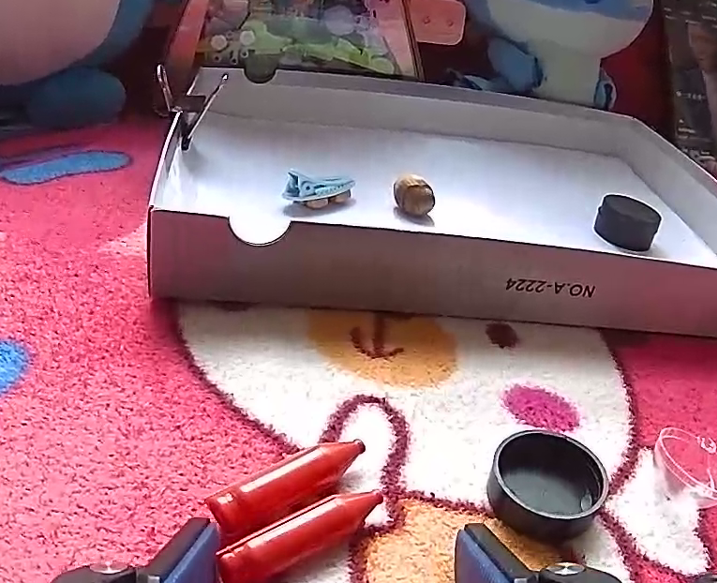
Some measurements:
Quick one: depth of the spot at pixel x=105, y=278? 253 millimetres.
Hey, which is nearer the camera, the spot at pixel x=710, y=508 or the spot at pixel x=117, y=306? The spot at pixel x=710, y=508.
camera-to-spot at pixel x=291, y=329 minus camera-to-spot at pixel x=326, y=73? -201 millimetres.
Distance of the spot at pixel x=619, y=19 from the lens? 436 millimetres.
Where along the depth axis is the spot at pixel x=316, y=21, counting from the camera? 429 millimetres.
